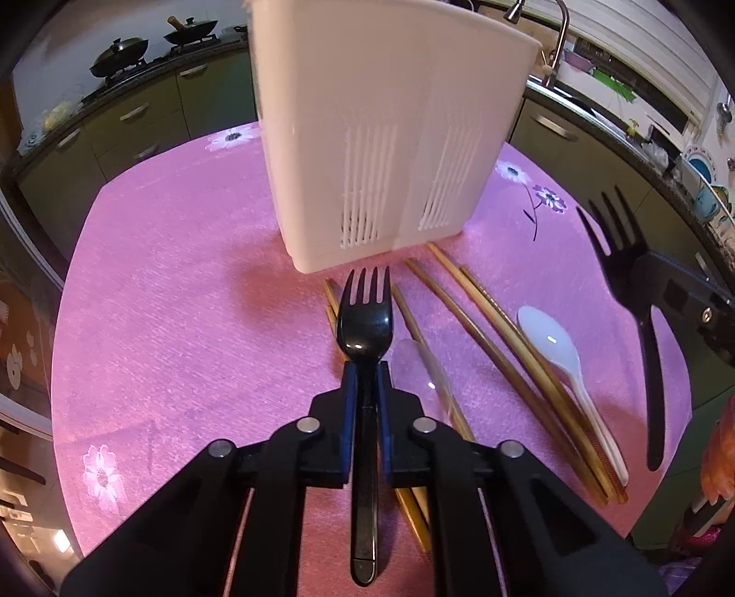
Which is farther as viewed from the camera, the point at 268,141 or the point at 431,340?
the point at 431,340

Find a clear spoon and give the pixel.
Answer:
(415,367)

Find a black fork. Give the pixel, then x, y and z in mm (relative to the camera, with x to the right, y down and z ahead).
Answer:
[364,321], at (0, 10, 137)

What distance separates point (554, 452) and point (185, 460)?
0.688 feet

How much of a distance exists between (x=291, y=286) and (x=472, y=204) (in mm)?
135

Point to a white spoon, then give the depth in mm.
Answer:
(556, 348), 157 mm

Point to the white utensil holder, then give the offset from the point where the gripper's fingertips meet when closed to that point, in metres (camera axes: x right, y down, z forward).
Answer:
(391,133), offset (0.012, -0.111, -0.019)

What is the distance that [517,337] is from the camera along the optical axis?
163 mm

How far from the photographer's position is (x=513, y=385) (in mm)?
147

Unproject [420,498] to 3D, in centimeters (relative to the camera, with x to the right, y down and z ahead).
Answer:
(2.7, 9.5, 11.0)

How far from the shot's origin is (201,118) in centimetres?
101.1

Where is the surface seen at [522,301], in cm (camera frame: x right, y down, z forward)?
(11.4, 0.0, 18.2)

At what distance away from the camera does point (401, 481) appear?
0.067 m

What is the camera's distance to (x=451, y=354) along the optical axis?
15.7 cm

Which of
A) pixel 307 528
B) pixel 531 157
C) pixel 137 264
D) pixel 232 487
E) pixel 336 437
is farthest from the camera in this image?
pixel 531 157

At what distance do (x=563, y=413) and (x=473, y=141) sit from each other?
0.171 metres

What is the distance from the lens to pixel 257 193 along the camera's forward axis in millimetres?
223

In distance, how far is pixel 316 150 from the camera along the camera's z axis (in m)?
0.105

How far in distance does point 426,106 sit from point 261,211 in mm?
156

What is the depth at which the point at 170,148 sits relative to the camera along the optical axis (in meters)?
0.987

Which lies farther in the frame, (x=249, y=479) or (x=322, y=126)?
(x=322, y=126)
